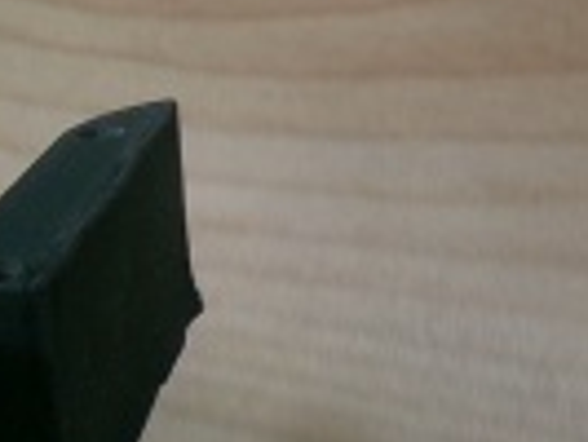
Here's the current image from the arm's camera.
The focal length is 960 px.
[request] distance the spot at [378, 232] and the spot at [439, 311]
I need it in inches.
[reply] 0.6 inches.
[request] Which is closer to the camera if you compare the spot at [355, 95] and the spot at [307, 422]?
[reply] The spot at [307, 422].
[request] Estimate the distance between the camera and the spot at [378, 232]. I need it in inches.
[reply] 5.1 inches.
